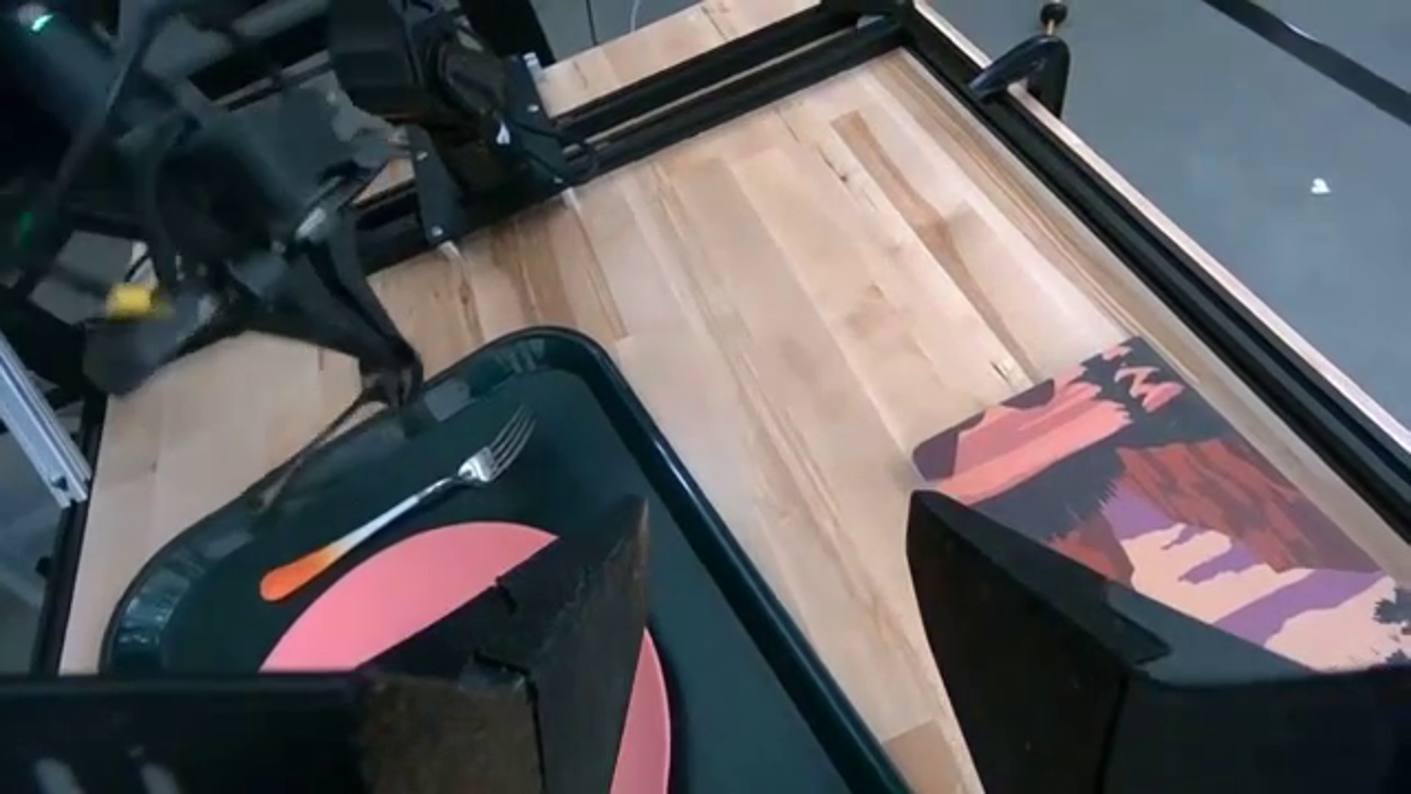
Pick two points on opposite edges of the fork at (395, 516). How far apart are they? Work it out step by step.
True size ≈ 19.6 cm
Edges: (267, 600), (535, 426)
Size in the image = √((535 - 267)² + (600 - 426)²) = 320 px
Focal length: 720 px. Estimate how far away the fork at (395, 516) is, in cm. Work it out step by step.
Distance = focal length · true size / size in the image = 720 · 19.6 / 320 = 44.1 cm
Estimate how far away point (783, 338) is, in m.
0.47
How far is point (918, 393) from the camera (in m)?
0.43
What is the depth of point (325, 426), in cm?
51.5
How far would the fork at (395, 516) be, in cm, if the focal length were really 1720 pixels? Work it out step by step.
Distance = focal length · true size / size in the image = 1720 · 19.6 / 320 = 105.3 cm
